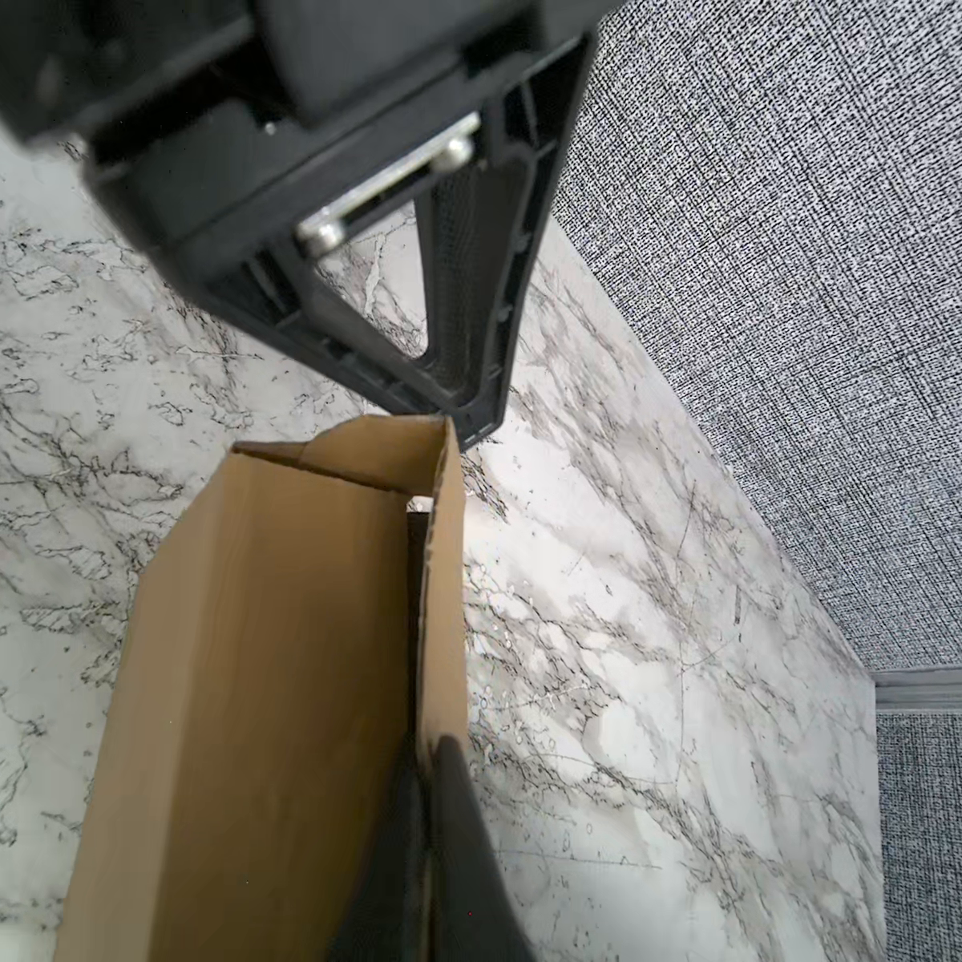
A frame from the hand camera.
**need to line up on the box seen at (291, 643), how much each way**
To center the box seen at (291, 643) on the tool axis, the gripper moves 2.9cm to the left and 0.3cm up.

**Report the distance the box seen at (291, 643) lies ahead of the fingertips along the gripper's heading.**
In the pointing direction, the distance still to close between the jaws and the box seen at (291, 643) is 2.5cm.

